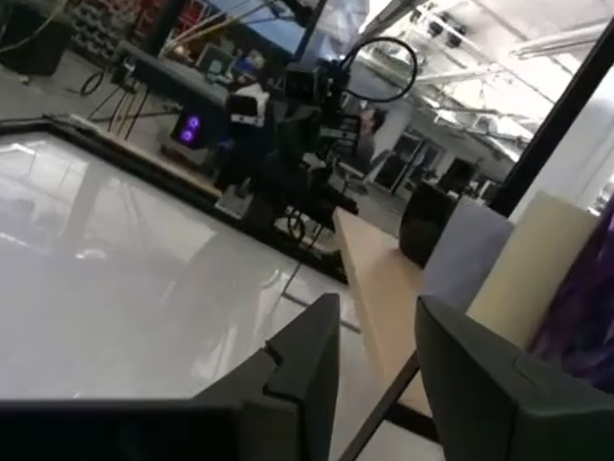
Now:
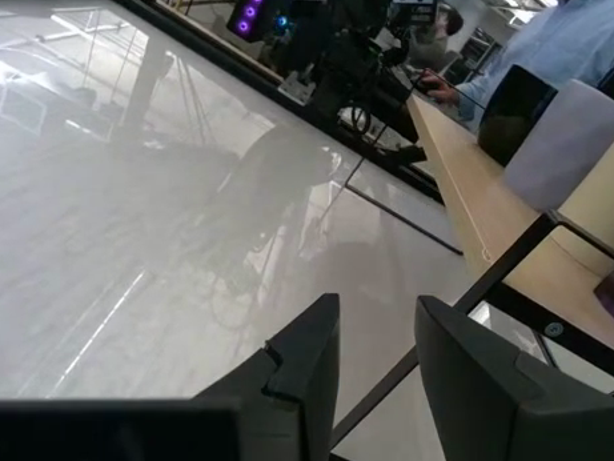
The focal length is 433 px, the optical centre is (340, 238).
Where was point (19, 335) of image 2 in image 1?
out of view
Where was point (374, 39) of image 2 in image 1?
[303, 158]
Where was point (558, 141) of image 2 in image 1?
[458, 250]
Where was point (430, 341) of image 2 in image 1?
on the gripper
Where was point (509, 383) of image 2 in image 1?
on the gripper
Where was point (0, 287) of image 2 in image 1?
out of view
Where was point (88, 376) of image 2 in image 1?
out of view
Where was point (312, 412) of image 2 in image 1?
on the gripper
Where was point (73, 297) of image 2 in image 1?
out of view
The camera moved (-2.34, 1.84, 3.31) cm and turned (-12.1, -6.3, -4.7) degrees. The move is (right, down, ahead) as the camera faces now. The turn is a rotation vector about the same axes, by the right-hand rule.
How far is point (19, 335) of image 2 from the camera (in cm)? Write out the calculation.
Same point in image 1: out of view, so can't triangulate
Depth ≈ 24.6 cm
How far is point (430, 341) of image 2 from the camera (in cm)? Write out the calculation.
Same point in image 1: it moves with the camera, so can't triangulate
Depth ≈ 9.2 cm
